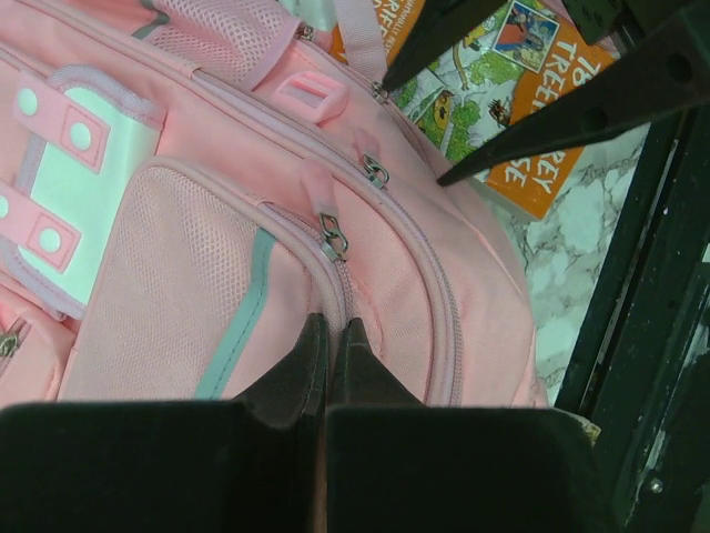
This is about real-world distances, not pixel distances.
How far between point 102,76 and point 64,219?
0.07m

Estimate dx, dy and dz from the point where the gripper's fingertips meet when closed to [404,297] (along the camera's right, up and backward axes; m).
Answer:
(0.023, 0.009, -0.011)

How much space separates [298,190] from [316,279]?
0.04 meters

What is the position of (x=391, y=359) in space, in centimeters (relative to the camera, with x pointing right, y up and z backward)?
(1.2, -3.2, -15.9)

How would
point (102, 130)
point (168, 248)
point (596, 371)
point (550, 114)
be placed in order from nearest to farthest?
point (550, 114) → point (168, 248) → point (102, 130) → point (596, 371)

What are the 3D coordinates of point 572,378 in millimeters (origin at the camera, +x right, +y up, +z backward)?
(184, -91, -370)

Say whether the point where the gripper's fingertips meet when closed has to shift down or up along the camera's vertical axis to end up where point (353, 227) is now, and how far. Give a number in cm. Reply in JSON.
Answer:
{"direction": "up", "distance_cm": 3.5}

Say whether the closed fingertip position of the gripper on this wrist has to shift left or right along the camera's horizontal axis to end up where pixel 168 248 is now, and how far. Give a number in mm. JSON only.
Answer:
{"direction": "left", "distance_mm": 70}

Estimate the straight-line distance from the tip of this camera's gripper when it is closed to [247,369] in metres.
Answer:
0.04

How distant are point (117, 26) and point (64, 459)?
10.17 inches

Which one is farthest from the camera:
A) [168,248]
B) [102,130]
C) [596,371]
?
[596,371]

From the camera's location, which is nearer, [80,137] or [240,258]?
[240,258]

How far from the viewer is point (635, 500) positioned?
379mm

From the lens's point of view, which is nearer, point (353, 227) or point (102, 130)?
point (353, 227)

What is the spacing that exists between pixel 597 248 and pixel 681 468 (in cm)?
21.3

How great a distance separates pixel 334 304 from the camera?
0.14 metres

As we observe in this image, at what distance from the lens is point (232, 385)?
0.535 feet

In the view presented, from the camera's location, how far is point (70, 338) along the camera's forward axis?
0.785ft

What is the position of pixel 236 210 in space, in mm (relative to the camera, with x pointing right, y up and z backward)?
(-44, 22, -158)

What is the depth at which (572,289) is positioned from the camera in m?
0.36

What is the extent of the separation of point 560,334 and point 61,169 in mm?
362

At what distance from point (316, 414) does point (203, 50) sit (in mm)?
214

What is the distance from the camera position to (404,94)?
0.30m

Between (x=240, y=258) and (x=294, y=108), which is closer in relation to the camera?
(x=240, y=258)

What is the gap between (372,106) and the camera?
220 mm

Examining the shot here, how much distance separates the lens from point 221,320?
0.16 meters

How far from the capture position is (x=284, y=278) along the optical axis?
15.0cm
